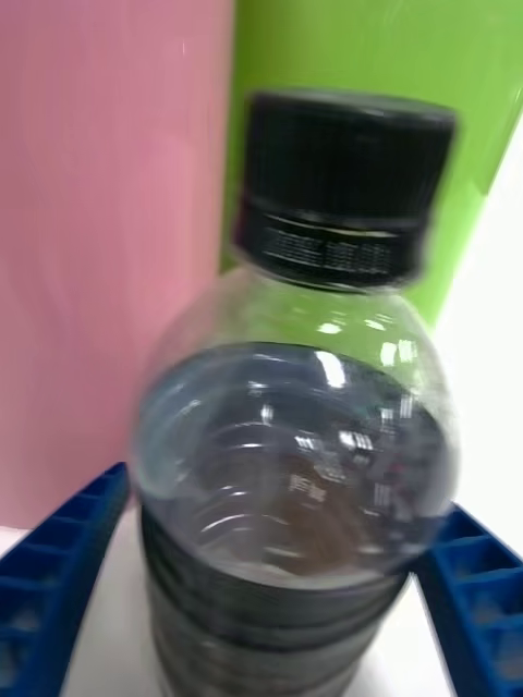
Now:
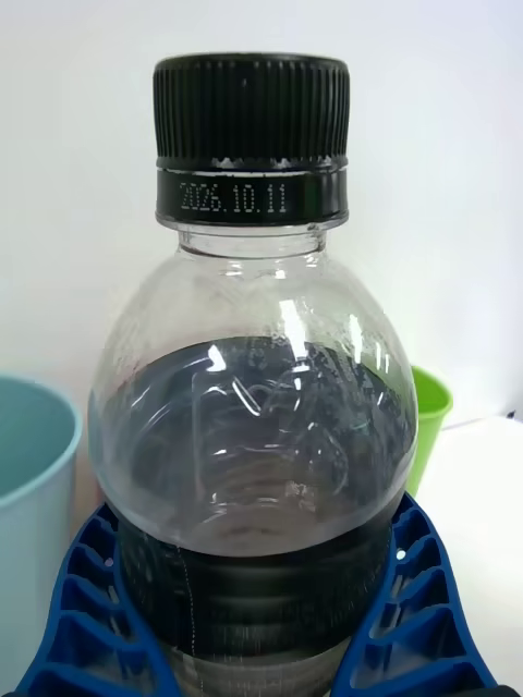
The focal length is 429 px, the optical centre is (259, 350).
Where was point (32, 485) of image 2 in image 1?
out of view
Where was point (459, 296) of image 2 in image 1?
out of view
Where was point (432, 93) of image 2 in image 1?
out of view
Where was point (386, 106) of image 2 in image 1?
out of view
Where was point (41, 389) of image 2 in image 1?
out of view
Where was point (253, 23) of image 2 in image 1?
out of view
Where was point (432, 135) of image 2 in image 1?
out of view
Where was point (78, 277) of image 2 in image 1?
out of view
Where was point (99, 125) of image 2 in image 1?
out of view
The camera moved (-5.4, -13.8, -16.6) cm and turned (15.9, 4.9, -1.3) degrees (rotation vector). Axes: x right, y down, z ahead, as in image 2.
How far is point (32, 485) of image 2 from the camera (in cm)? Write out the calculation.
Same point in image 1: out of view, so can't triangulate
Depth by eye ≈ 20.4 cm
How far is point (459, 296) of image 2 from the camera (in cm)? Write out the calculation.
Same point in image 1: out of view, so can't triangulate
Depth by eye ≈ 65.6 cm
